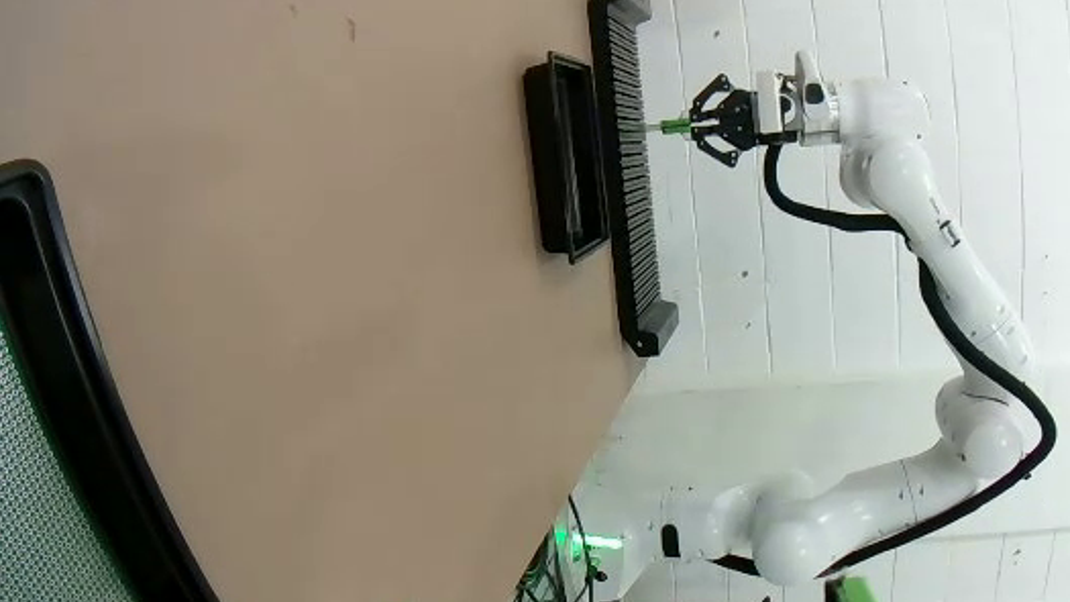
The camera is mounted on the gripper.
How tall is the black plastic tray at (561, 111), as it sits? It's 34 mm tall.
